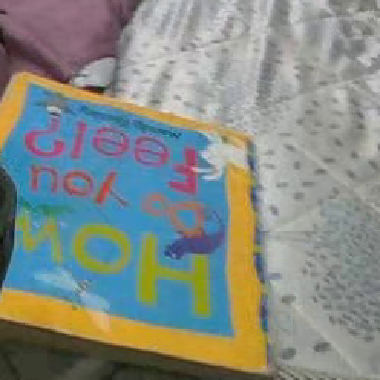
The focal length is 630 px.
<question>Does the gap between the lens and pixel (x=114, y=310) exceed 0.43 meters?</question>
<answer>no</answer>
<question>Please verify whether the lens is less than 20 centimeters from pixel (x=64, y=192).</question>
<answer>no</answer>
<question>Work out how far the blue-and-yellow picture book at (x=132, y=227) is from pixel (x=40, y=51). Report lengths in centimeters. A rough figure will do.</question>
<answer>My estimate is 16 centimeters.</answer>
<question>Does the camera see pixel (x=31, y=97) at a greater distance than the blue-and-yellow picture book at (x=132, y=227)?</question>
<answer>yes</answer>
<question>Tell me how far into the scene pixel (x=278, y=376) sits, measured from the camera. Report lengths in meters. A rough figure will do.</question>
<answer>Roughly 0.30 meters.</answer>
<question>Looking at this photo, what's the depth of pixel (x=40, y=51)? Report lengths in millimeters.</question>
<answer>Approximately 421 millimeters.</answer>
